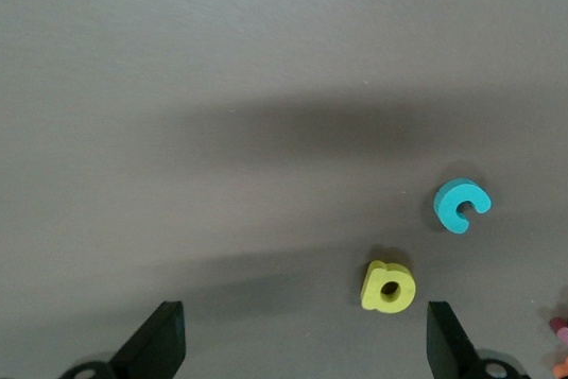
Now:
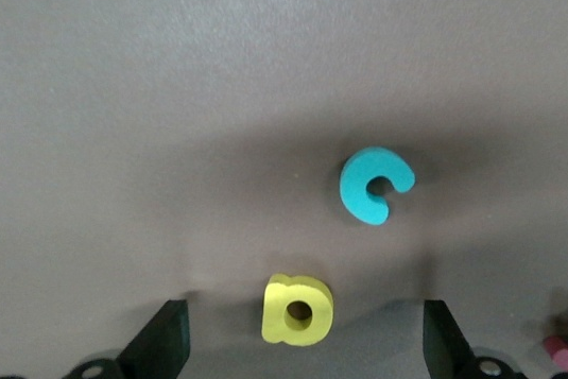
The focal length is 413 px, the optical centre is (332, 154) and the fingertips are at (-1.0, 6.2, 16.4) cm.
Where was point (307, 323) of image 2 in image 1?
[395, 297]
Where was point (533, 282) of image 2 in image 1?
[550, 280]
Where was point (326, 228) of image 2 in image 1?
[419, 232]
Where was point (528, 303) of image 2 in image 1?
[544, 293]
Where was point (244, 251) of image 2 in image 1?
[356, 242]
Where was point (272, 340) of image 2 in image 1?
[368, 307]
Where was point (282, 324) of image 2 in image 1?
[378, 297]
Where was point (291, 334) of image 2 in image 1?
[383, 304]
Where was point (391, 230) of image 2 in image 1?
[467, 237]
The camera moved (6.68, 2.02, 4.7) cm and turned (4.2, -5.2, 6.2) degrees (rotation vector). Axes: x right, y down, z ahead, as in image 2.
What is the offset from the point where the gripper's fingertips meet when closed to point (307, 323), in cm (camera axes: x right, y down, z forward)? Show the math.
Same point in image 1: (395, 297)
Lens distortion: small
Without the rotation = (395, 297) rotated by (-4.2, 5.2, -6.2) degrees = (454, 325)
Disparity in x = 454 - 307 = 147 px
Pixels from centre = 454 - 332 = 122 px
Depth = (focal length * move right - pixels from centre * move ahead) / disparity = (413 * 6.68 - 122 * 4.7) / 147 = (2758.84 - 573.4) / 147 = 2185.44 / 147 = 14.9 cm
Right of the camera = (x - centre x) * depth / focal length = (307 - 332) * 14.9 / 413 = -0.9 cm
Down from the camera = (y - centre y) * depth / focal length = (323 - 154) * 14.9 / 413 = 6.1 cm
From the fingertips = (right, down, depth) - fingertips = (-0.9, 6.1, 14.9) - (-1.0, 6.2, 16.4) = (0.1, -0.1, -1.5) cm
Is that point where the fingertips would close? yes
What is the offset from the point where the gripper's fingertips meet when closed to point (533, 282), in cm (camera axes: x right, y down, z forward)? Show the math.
Same point in image 1: (550, 280)
Lens distortion: small
Without the rotation = (550, 280) rotated by (-4.2, 5.2, -6.2) degrees = (622, 293)
Disparity in x = 622 - 533 = 89 px
Pixels from centre = 622 - 332 = 290 px
Depth = (focal length * move right - pixels from centre * move ahead) / disparity = (413 * 6.68 - 290 * 4.7) / 89 = (2758.84 - 1363) / 89 = 1395.84 / 89 = 15.7 cm
Right of the camera = (x - centre x) * depth / focal length = (533 - 332) * 15.7 / 413 = 7.6 cm
Down from the camera = (y - centre y) * depth / focal length = (282 - 154) * 15.7 / 413 = 4.9 cm
From the fingertips = (right, down, depth) - fingertips = (7.6, 4.9, 15.7) - (-1.0, 6.2, 16.4) = (8.6, -1.3, -0.7) cm
Is that point where the fingertips would close? no
